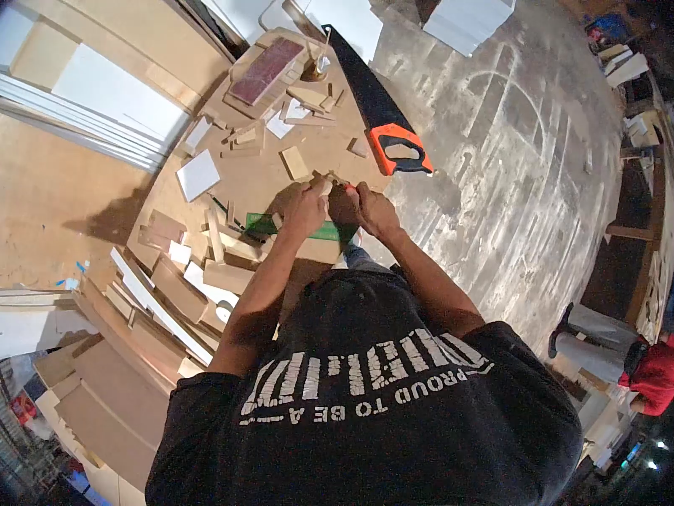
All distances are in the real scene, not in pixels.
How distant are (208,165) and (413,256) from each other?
0.492 meters

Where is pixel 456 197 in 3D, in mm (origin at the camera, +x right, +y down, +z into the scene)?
(738, -335, 1458)

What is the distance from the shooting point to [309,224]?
50.1 cm

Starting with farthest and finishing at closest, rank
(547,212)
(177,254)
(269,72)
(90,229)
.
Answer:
(547,212) > (90,229) > (177,254) > (269,72)

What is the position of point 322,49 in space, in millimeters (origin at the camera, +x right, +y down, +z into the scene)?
(-32, -547, 539)

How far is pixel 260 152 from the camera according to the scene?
568mm

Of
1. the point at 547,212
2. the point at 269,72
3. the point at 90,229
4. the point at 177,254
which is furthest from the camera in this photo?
the point at 547,212

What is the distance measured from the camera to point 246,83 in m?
0.526

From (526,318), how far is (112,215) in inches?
110.51

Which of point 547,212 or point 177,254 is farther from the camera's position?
point 547,212

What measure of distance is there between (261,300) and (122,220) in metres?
1.060

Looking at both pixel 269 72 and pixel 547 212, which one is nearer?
pixel 269 72

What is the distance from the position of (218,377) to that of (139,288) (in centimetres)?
52.9

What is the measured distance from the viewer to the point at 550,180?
1.547 m

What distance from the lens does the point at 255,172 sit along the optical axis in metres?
0.579

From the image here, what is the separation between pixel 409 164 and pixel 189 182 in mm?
540

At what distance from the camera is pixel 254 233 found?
600mm

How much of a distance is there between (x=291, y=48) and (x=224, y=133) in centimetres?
29.2

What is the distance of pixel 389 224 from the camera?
0.503 metres

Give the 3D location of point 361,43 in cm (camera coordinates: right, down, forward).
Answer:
(19.6, -148.4, 139.3)

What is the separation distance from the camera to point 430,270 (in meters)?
0.442

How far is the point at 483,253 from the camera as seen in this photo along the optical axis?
1.527m
